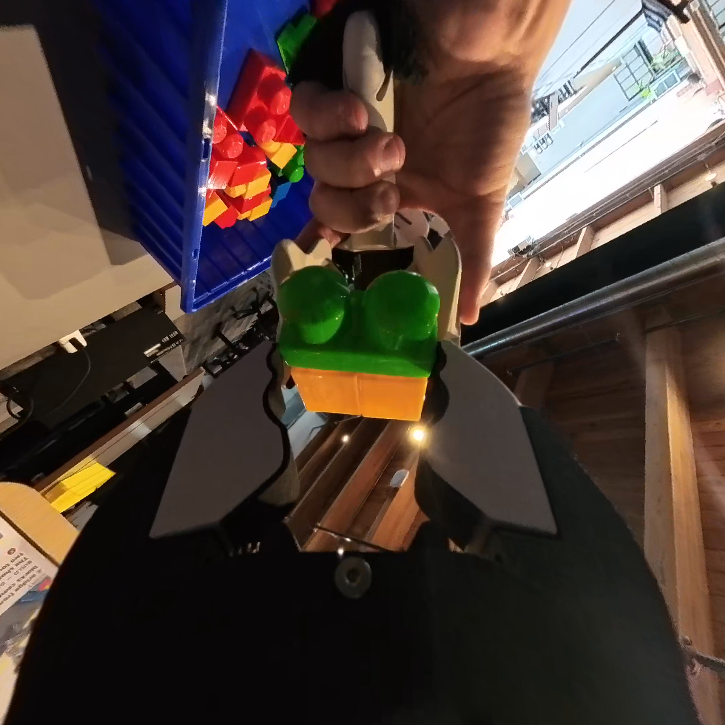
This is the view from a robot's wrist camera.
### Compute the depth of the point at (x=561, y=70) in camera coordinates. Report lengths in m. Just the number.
2.30

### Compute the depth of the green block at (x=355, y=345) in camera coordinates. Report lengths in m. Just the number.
0.11

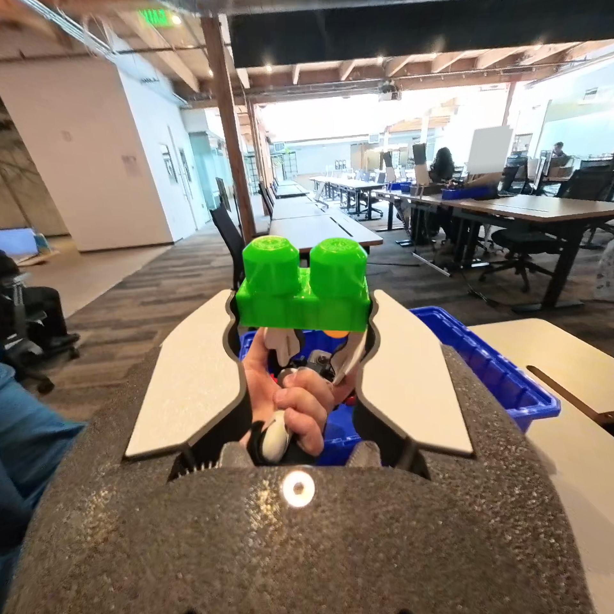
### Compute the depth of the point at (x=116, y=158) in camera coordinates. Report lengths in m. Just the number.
4.80

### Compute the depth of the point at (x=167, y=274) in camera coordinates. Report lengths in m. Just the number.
3.81

